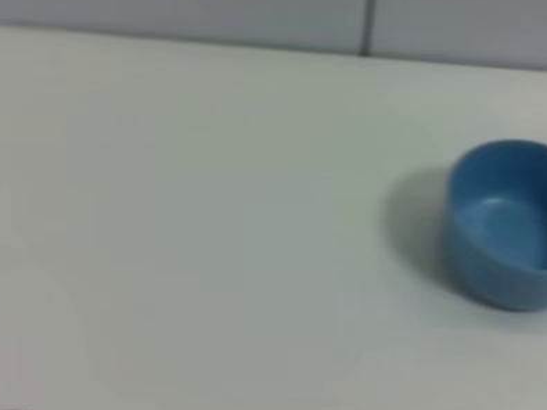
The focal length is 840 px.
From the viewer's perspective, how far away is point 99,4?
2.239ft

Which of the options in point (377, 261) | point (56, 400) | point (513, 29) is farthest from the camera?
point (513, 29)

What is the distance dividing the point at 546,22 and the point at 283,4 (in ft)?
0.708

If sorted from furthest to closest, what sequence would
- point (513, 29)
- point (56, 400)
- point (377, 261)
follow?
point (513, 29) → point (377, 261) → point (56, 400)

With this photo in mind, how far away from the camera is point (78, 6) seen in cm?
68.4

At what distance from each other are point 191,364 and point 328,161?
0.629ft

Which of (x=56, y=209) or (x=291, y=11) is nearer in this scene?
(x=56, y=209)

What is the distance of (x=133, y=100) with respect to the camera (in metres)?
0.636

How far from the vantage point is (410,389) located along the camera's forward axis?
50.0 centimetres

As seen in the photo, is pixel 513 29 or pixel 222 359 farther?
pixel 513 29

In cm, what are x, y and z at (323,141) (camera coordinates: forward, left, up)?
(62.5, -3.7, 4.7)

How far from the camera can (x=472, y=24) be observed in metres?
0.679

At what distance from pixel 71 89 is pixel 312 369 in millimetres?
285

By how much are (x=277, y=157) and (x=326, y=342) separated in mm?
156

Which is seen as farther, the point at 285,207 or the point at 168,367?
the point at 285,207

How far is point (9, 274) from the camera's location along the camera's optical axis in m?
0.528

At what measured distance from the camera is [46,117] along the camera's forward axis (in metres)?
0.616

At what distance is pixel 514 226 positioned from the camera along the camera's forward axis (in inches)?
22.77

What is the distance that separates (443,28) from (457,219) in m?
0.236

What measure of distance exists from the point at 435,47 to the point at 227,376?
1.143 feet

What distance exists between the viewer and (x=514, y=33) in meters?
0.684

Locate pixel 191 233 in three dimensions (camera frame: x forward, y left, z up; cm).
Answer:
(55.9, 5.3, -1.9)

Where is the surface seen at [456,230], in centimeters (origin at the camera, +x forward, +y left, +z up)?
(51.1, -11.2, -1.6)
